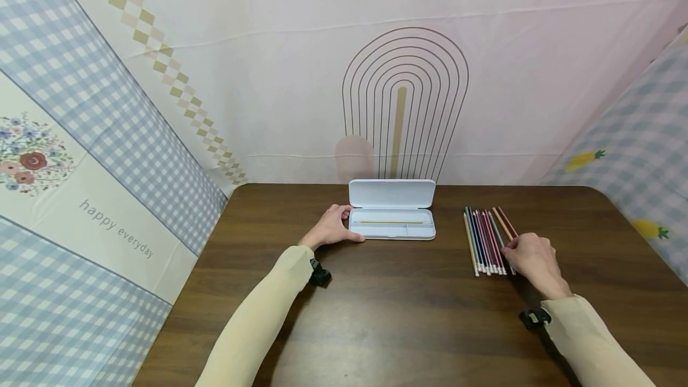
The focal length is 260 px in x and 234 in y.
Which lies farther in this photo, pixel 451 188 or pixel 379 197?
pixel 451 188

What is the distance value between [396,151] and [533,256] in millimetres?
364

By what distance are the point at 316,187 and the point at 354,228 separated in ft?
0.68

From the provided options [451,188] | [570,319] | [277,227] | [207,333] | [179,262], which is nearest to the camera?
[570,319]

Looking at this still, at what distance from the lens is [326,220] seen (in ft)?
1.87

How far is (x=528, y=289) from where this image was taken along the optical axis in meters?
0.49

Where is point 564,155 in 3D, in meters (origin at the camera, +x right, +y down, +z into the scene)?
(0.525, -0.100, 0.604)

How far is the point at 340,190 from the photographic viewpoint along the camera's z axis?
2.483ft

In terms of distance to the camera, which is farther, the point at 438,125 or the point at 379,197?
the point at 379,197

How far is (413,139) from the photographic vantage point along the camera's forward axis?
0.61 meters

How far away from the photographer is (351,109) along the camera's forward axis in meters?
0.55

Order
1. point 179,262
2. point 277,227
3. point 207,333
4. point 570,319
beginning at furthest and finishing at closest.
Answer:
point 277,227 > point 179,262 > point 207,333 > point 570,319

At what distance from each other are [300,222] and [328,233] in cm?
14.2

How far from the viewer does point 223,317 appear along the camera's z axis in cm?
50.7

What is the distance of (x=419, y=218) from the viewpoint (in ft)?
2.05

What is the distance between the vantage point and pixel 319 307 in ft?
1.66

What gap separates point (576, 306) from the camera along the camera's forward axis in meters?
0.37

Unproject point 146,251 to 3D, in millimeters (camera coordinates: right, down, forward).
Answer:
(-342, 112, 448)

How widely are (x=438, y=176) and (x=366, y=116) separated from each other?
277 millimetres

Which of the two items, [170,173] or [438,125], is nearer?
[170,173]

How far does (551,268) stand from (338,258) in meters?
0.39

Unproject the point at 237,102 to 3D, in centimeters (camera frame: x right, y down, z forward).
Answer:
(-22.2, -21.5, 54.4)

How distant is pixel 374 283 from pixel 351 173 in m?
0.32
